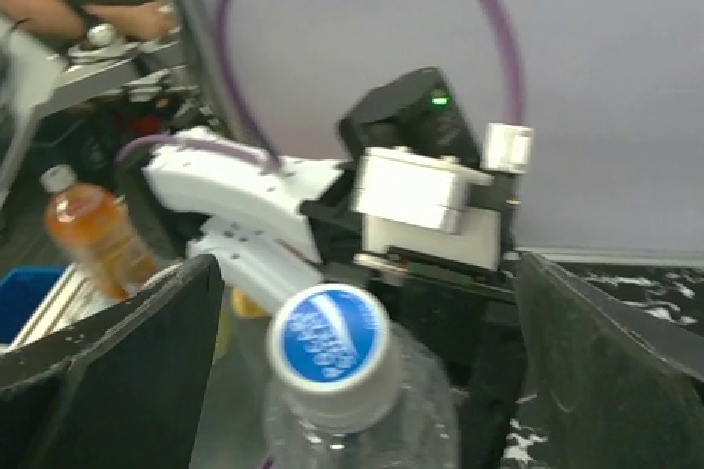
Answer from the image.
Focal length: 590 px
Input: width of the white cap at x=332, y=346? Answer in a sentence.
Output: The real width of the white cap at x=332, y=346 is roughly 1.1 inches.
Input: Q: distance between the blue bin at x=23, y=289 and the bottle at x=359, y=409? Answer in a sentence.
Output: The blue bin at x=23, y=289 and the bottle at x=359, y=409 are 59.8 inches apart.
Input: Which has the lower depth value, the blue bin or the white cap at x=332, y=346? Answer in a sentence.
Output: Of the blue bin and the white cap at x=332, y=346, the shallower in depth is the white cap.
